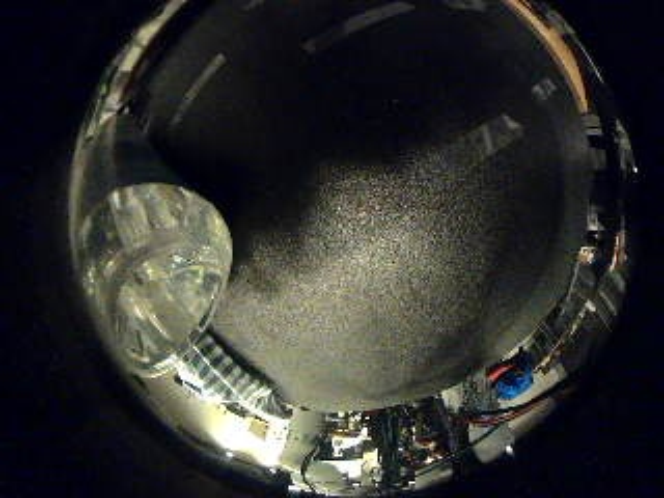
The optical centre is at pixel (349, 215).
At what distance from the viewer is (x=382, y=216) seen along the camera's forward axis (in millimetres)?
48

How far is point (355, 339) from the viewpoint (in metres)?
0.060

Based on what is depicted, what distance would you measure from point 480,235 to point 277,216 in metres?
0.074

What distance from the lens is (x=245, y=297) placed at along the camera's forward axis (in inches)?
2.38

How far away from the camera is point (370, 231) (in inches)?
1.94

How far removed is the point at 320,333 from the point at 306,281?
3.2 cm

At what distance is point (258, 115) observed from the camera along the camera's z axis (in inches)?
1.73

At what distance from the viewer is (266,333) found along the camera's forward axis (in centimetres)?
6.6

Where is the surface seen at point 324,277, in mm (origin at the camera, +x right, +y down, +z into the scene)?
(-10, 24, 54)

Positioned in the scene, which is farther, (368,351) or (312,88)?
(368,351)

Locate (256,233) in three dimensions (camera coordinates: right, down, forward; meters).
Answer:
(-0.036, 0.009, 0.052)

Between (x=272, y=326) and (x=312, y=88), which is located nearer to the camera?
(x=312, y=88)

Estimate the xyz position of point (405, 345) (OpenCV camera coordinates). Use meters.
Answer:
(0.027, 0.068, 0.060)

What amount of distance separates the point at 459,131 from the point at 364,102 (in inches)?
1.26

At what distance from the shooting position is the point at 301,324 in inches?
2.40

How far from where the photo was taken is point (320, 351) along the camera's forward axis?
0.065 metres

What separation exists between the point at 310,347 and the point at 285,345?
1.6 cm

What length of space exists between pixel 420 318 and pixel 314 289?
1.85 inches

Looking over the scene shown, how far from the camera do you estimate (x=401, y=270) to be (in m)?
0.052

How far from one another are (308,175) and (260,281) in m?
0.050
